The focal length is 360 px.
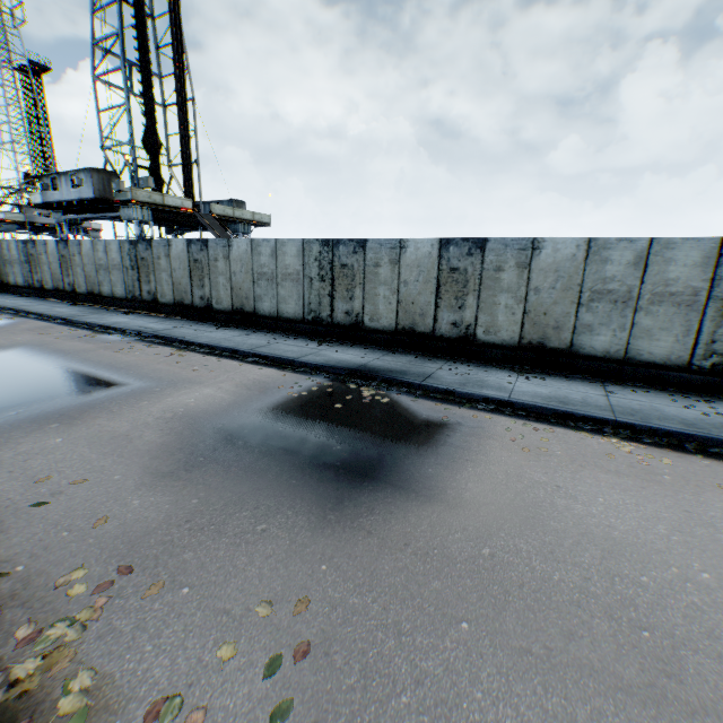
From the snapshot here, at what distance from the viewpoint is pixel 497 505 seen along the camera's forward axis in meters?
4.43

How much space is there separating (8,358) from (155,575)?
34.1ft

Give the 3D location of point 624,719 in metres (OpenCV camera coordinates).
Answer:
(1.70, 2.32, 2.34)

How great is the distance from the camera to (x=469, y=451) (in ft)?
18.8

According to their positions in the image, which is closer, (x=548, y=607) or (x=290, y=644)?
(x=290, y=644)

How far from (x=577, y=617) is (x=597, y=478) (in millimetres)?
2609

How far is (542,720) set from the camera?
91.4 inches

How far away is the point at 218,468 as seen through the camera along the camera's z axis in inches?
197

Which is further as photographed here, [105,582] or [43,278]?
[43,278]

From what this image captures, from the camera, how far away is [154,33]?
98.4 ft

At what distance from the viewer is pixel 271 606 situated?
9.93ft

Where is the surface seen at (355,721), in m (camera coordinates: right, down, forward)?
(-0.04, 2.27, 2.28)

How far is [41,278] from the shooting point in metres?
22.1

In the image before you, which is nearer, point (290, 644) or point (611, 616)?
point (290, 644)

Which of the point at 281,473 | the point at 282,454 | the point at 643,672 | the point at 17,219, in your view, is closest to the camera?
the point at 643,672

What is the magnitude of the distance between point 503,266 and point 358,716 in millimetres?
9700

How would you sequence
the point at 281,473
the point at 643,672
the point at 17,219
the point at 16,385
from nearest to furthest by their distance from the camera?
1. the point at 643,672
2. the point at 281,473
3. the point at 16,385
4. the point at 17,219

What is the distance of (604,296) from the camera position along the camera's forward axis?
884 cm

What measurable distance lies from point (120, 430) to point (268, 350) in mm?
5314

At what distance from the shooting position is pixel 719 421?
6734mm

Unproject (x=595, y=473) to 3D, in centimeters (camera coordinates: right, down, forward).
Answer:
(338, 162, 521)

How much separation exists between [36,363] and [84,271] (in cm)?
1295

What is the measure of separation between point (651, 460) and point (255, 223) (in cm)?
3459
